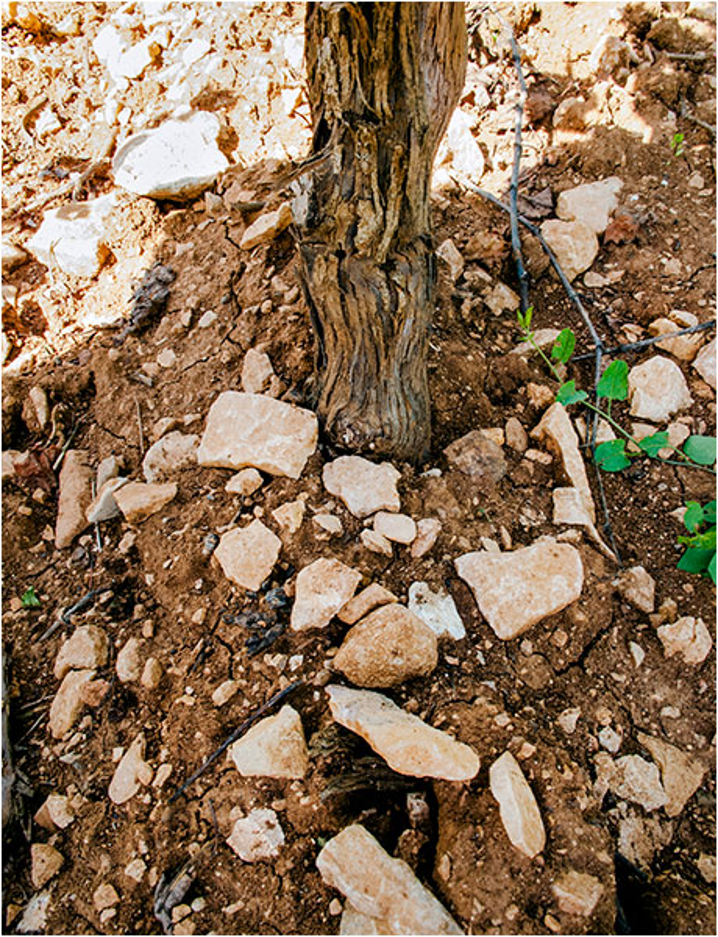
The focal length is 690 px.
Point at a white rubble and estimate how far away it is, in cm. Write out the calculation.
Position in the image: (258, 434)
Edges: (205, 430), (316, 439)
Size in the image = sqrt((316 - 205)**2 + (439 - 430)**2) = 111 px
Actual size ~ 9.4 cm
Depth = focal length * actual size / size in the image = 690 * 9.4 / 111 = 58.4 cm
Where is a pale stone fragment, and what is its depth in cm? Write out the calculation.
Position in the image: (401, 736)
Edges: (327, 691), (473, 775)
Size in the image = sqrt((473 - 327)**2 + (775 - 691)**2) = 168 px
Actual size ~ 10.7 cm
Depth = focal length * actual size / size in the image = 690 * 10.7 / 168 = 43.9 cm
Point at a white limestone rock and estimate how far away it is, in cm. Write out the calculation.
Position in the image: (522, 583)
Edges: (473, 592), (582, 572)
Size in the image = sqrt((582 - 473)**2 + (592 - 572)**2) = 111 px
Actual size ~ 8.4 cm
Depth = focal length * actual size / size in the image = 690 * 8.4 / 111 = 52.2 cm
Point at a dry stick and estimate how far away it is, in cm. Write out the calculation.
Position in the image: (236, 736)
Edges: (167, 801), (302, 680)
Size in the image = sqrt((302 - 167)**2 + (801 - 680)**2) = 181 px
Actual size ~ 12.5 cm
Depth = focal length * actual size / size in the image = 690 * 12.5 / 181 = 47.7 cm
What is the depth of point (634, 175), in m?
0.752
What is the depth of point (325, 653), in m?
0.499
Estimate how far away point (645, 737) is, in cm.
48.4
